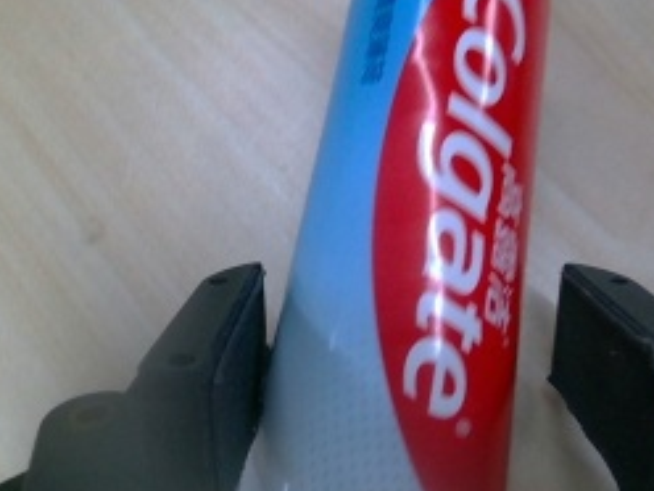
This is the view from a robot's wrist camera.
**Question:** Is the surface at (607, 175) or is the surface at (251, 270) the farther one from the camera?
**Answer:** The surface at (607, 175)

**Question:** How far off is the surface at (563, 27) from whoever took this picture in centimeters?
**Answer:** ~12.9 centimetres

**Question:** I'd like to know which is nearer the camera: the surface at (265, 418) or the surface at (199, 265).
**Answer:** The surface at (265, 418)

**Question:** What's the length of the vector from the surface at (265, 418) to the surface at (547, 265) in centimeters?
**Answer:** ~6.6 centimetres

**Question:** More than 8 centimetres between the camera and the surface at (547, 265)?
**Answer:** Yes

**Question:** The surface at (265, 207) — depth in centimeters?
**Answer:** ~12.6 centimetres

